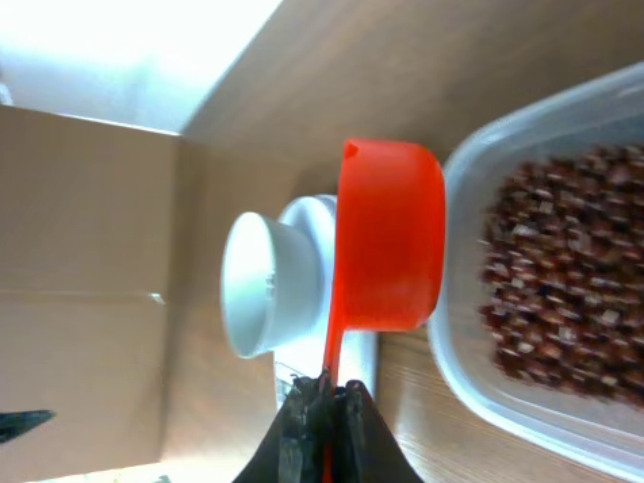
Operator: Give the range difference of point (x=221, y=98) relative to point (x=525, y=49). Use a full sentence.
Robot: Behind point (x=525, y=49), at a greater camera distance, sits point (x=221, y=98), by 56.8 centimetres.
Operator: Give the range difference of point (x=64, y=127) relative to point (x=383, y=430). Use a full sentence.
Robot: Behind point (x=383, y=430), at a greater camera distance, sits point (x=64, y=127), by 96.8 centimetres.
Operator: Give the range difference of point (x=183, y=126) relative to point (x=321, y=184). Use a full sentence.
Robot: Behind point (x=321, y=184), at a greater camera distance, sits point (x=183, y=126), by 64.0 centimetres.
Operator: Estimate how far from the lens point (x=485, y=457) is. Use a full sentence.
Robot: The picture puts point (x=485, y=457) at a depth of 24.9 centimetres.
